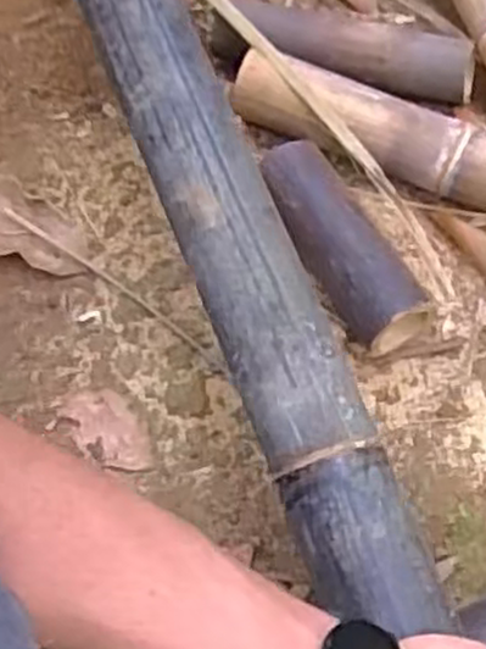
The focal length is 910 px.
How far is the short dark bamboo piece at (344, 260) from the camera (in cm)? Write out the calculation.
Endpoints: (270, 149), (407, 342)
Physical size ≈ 18.9 cm
Apparent size = sqrt((407 - 270)^2 + (342 - 149)^2) = 237 px
Distance = focal length * physical size / apparent size = 910 * 18.9 / 237 = 72.6 cm
